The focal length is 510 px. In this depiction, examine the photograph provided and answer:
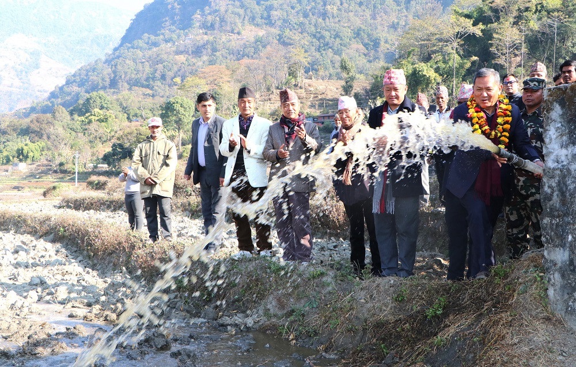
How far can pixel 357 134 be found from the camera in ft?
17.0

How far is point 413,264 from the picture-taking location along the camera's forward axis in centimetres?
517

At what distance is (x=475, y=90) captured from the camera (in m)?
4.37

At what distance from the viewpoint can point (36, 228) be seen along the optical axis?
36.3ft

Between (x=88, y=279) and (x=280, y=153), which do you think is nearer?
(x=280, y=153)

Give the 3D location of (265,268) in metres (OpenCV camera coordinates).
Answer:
(-0.25, 0.97, 5.79)

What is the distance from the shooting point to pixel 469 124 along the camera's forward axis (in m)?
4.41

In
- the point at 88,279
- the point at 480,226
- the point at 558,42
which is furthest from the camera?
the point at 558,42

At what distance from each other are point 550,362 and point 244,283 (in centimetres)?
330

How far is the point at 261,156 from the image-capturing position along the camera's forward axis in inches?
231

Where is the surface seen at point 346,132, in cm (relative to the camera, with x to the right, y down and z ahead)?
(60, -53, 527)

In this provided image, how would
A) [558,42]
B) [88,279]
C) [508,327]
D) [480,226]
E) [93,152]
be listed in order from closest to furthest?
1. [508,327]
2. [480,226]
3. [88,279]
4. [558,42]
5. [93,152]

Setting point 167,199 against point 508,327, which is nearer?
point 508,327

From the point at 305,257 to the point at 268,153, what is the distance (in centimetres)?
125

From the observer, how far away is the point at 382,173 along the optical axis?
5152mm

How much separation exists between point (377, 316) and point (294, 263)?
1436 mm

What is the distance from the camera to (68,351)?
461cm

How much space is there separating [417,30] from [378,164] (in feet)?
220

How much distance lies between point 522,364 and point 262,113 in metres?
53.4

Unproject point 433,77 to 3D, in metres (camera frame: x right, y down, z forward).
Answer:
(11.48, -8.34, 40.31)

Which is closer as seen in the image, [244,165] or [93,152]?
[244,165]

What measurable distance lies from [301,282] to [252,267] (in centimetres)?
74

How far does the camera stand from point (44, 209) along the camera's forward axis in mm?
16641
